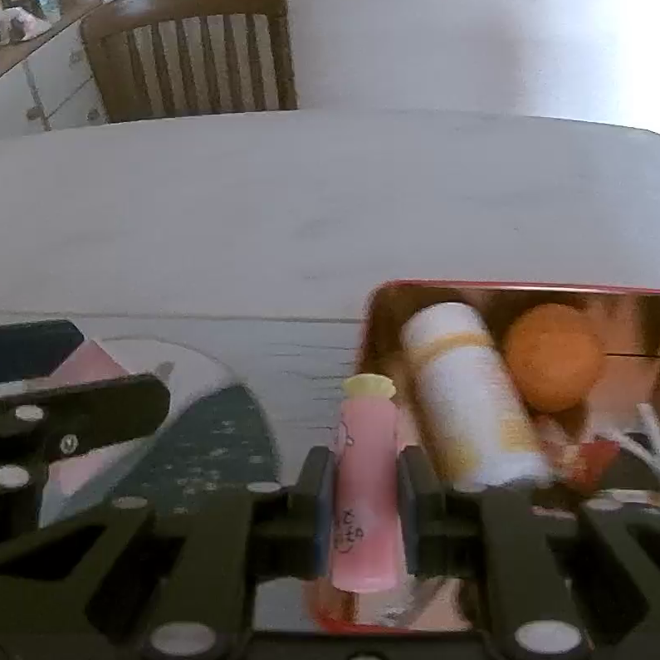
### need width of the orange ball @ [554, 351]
~4.6 cm

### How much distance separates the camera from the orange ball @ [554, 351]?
~28.9 cm

